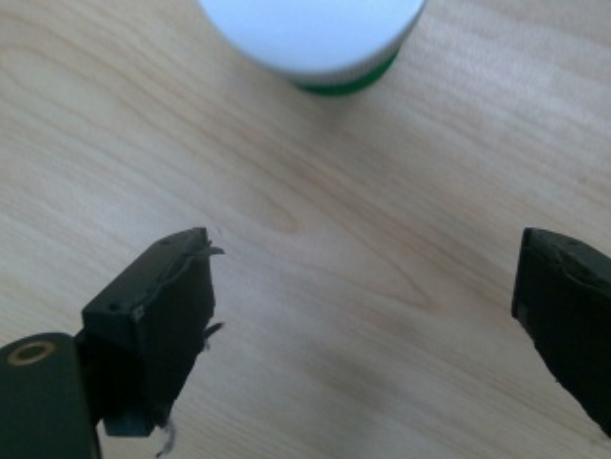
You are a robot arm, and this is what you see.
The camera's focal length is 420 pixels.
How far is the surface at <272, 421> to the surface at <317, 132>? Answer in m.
0.101
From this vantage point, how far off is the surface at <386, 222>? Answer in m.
0.125
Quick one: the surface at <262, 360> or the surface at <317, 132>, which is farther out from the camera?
surface at <262, 360>
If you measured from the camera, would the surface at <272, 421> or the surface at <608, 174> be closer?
surface at <608, 174>
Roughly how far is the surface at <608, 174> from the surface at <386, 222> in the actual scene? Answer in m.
0.064
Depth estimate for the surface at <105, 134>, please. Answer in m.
0.130
